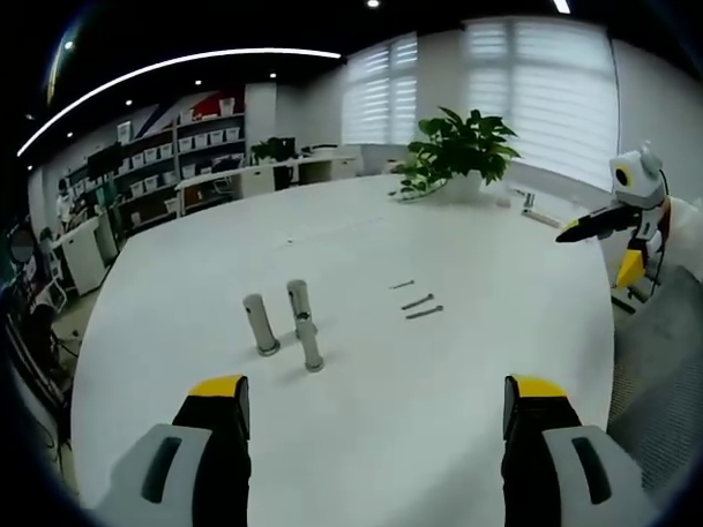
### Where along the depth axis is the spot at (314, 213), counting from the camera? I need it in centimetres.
approximately 66.7 cm

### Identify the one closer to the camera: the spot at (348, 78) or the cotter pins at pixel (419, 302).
the cotter pins at pixel (419, 302)

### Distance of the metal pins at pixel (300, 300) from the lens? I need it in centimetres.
approximately 23.5 cm

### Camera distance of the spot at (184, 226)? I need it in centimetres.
approximately 67.0 cm

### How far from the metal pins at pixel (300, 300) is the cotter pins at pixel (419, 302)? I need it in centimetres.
approximately 15.6 cm

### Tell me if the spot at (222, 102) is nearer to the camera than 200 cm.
no

